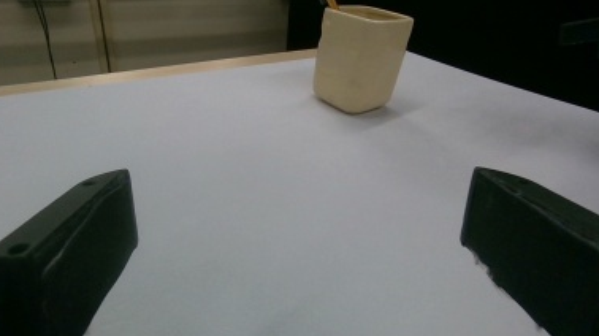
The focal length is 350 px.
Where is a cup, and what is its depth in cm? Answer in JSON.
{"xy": [366, 32], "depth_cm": 36.0}
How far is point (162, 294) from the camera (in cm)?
19.1
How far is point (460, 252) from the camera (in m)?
0.238
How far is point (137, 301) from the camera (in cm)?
18.6
